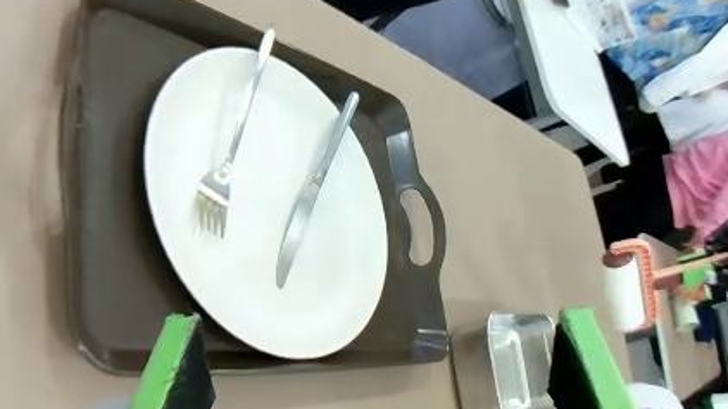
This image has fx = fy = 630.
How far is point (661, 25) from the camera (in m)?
2.095
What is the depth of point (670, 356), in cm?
190.8
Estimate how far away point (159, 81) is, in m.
0.454
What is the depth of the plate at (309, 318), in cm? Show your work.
Physical span ≈ 25.2 cm
Opposite edges: (193, 59), (338, 349)
Span in the image = √((338 − 193)² + (349 − 59)²) = 324 px
Distance from the camera = focal length × physical span ÷ span in the image = 630 × 25.2 ÷ 324 = 49.0 cm
